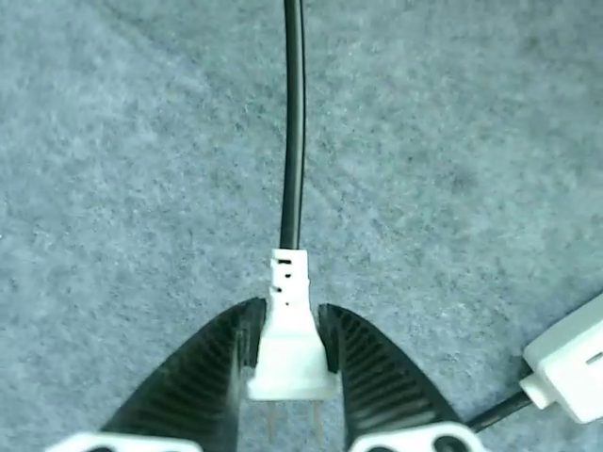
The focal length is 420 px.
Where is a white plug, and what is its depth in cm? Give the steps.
Position in the image: (292, 371)
Edge pixels: (292, 250), (292, 399)
Span in the image = 399 - 250 = 149 px
True span: about 3.9 cm
Distance = focal length * true span / span in the image = 420 * 3.9 / 149 = 11.0 cm
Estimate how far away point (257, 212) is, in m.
0.170
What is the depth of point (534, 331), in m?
0.167
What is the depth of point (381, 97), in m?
0.165
